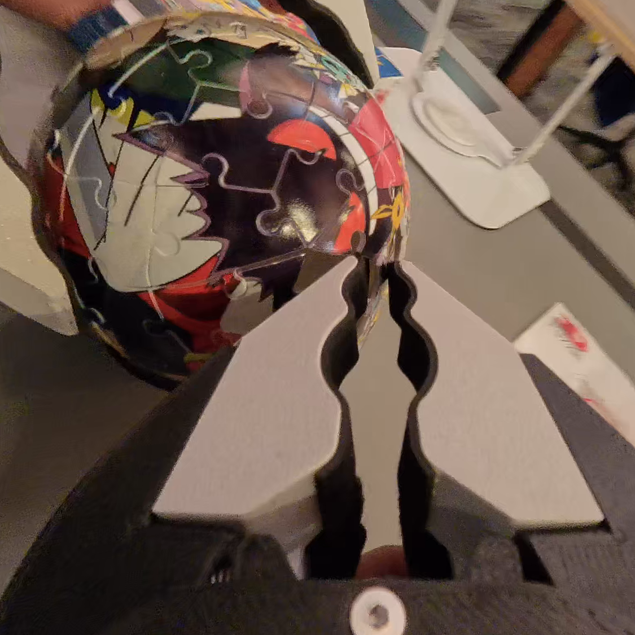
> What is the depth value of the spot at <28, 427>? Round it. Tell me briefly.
From the viewpoint of this photo, the spot at <28, 427> is 18 cm away.
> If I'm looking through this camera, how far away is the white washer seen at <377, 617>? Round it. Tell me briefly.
Looking through the camera, the white washer seen at <377, 617> is about 5 cm away.
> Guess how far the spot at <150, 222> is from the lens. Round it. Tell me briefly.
The spot at <150, 222> is at a depth of 12 cm.
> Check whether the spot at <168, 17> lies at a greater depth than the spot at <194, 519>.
Yes.
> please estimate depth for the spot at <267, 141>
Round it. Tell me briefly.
The distance between the lens and the spot at <267, 141> is 11 cm.
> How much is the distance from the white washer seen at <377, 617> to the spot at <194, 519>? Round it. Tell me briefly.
distance from the white washer seen at <377, 617> to the spot at <194, 519> is roughly 3 cm
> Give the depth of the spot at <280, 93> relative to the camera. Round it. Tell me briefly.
In camera coordinates, the spot at <280, 93> has a depth of 12 cm.
